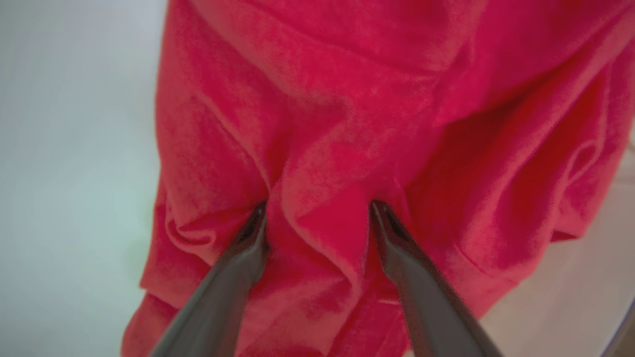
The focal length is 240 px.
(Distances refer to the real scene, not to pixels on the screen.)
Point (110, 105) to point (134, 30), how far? 3.0 centimetres
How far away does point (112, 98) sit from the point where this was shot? 9.0 centimetres
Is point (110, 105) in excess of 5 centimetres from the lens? Yep
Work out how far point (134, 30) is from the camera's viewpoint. 8.2 centimetres
